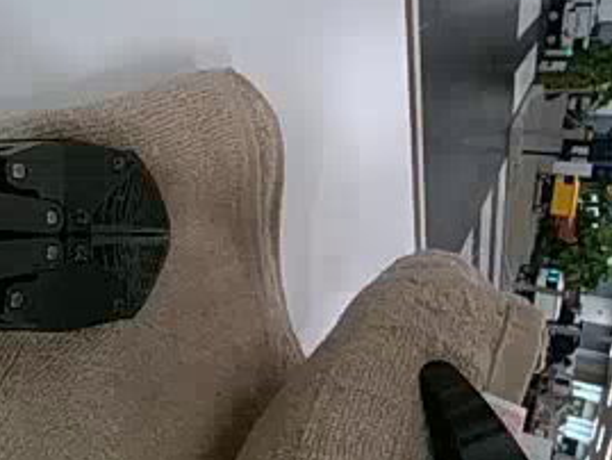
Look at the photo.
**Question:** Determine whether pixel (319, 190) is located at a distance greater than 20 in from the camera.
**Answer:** nope

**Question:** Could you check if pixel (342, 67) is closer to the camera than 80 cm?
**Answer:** yep

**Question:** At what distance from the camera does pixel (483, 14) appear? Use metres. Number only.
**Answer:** 4.205

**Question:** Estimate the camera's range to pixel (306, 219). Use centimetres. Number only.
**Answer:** 33.6

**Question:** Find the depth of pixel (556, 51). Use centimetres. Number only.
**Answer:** 800.7

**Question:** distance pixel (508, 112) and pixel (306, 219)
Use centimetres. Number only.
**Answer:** 616.2

